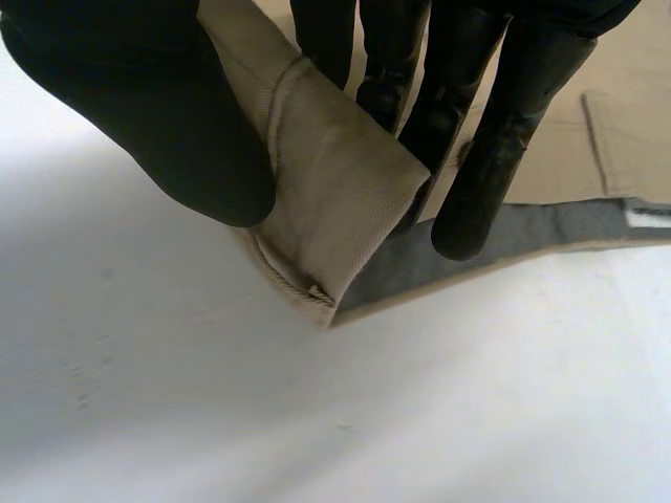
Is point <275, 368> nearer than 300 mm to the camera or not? Yep
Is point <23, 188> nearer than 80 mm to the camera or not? Nope
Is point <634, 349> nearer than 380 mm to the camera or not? Yep
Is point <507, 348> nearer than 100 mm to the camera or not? Nope
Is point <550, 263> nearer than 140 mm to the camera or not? Nope
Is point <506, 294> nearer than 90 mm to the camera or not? Nope
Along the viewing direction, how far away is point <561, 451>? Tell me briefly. Somewhere near 182 mm.
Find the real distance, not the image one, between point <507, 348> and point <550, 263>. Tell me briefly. My estimate is 50 mm.
